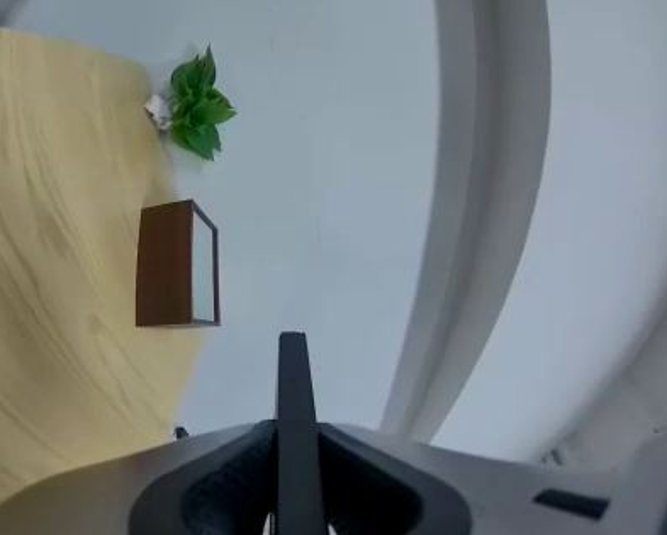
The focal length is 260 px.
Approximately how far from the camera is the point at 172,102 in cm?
40.0

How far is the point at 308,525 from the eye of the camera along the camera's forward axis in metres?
0.06

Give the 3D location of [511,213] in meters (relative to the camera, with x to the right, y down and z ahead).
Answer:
(0.431, -0.137, 0.573)

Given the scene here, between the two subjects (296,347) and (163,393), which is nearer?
(296,347)

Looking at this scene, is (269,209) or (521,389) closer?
(269,209)

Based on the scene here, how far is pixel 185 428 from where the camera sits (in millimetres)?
927

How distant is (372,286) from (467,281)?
0.30 m

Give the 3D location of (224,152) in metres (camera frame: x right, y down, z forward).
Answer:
(-0.227, -0.256, 0.507)

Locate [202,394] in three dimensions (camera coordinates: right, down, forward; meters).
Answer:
(-0.497, 0.490, 0.831)

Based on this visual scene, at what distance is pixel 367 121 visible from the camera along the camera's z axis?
0.53m

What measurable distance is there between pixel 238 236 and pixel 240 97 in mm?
312

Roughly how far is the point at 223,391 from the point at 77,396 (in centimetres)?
73.6

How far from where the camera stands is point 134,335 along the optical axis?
0.32 metres

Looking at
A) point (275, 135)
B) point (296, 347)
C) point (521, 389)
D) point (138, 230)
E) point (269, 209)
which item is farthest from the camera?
point (521, 389)

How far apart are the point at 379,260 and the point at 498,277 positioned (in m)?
0.32

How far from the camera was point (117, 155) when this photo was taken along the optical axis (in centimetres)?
31.1

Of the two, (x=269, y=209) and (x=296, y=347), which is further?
(x=269, y=209)

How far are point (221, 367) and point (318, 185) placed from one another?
0.66 meters

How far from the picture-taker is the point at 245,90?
46.1 cm

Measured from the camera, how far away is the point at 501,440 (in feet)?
3.81

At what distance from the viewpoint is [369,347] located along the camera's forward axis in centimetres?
83.9

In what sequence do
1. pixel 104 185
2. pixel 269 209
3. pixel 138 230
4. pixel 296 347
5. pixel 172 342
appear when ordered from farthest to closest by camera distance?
pixel 269 209
pixel 172 342
pixel 138 230
pixel 104 185
pixel 296 347

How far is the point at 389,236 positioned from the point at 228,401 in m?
0.84
